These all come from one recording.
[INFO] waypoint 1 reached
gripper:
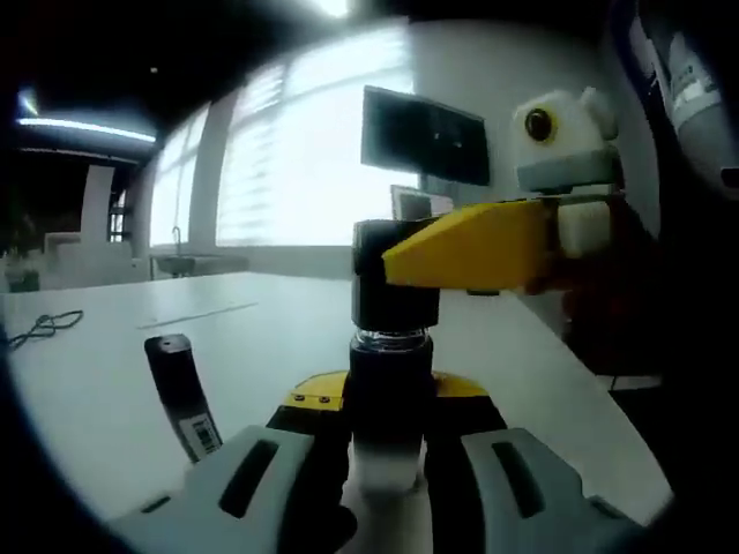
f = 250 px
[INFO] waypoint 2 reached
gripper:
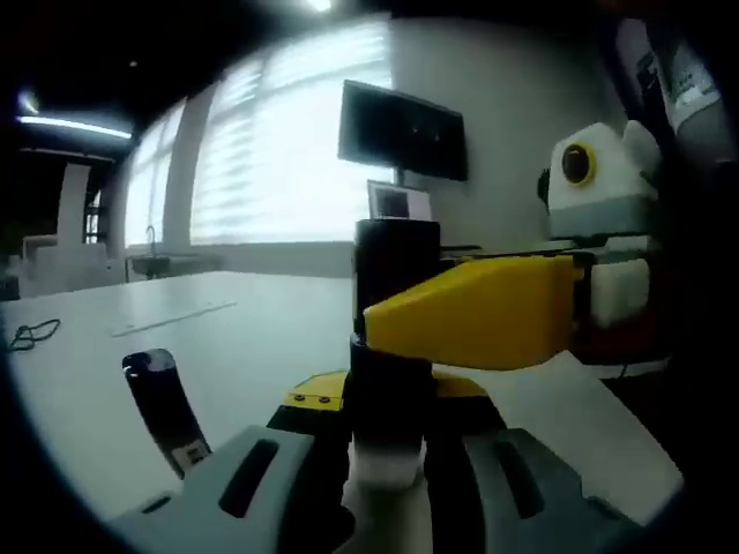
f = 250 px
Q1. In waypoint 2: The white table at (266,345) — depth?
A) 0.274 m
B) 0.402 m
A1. A)

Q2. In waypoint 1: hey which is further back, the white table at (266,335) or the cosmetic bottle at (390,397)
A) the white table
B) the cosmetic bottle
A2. A)

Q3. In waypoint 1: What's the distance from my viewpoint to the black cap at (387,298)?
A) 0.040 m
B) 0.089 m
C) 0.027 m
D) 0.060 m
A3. B)

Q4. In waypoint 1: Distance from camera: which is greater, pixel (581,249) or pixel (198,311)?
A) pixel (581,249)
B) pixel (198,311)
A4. B)

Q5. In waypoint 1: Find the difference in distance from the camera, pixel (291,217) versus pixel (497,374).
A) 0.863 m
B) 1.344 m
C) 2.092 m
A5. B)

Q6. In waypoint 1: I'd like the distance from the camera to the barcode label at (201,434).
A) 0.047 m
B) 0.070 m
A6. B)

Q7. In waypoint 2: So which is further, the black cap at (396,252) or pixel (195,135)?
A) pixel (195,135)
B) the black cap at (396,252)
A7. A)

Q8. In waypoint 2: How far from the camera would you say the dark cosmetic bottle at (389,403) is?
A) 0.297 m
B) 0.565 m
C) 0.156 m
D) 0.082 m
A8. D)

